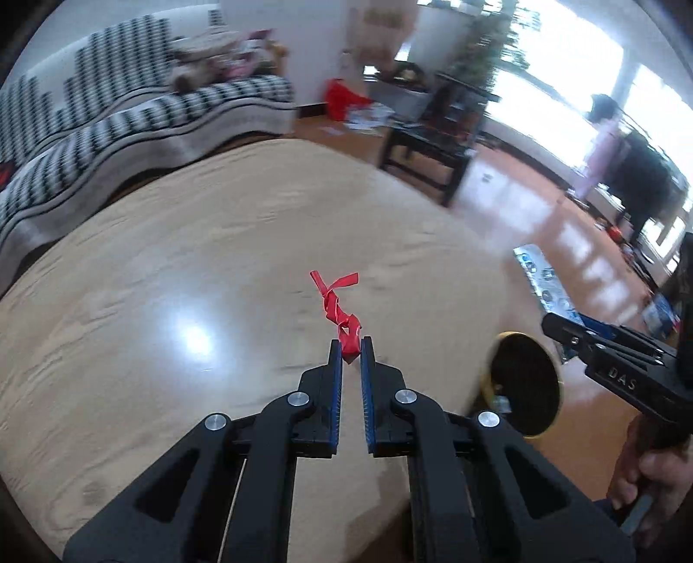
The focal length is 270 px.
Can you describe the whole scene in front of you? I'm looking over a pale tabletop in a bright room, with my dark gripper jaws at a twisted red strip. A sofa with a black-and-white patterned cover and a dark wooden chair stand beyond it, near large windows. On the right, a hand holds another dark gripper with a shiny, silvery packet at its tip, near an open bin.
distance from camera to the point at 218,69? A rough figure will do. Depth: 67 cm.
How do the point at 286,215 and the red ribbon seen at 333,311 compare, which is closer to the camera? The red ribbon seen at 333,311.
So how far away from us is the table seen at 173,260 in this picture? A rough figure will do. 25 cm or so.
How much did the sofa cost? I can't tell what the sofa cost just by looking at it.
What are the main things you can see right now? Table, red ribbon, sofa, dark chair, bin, gripper jaws, a person's hand
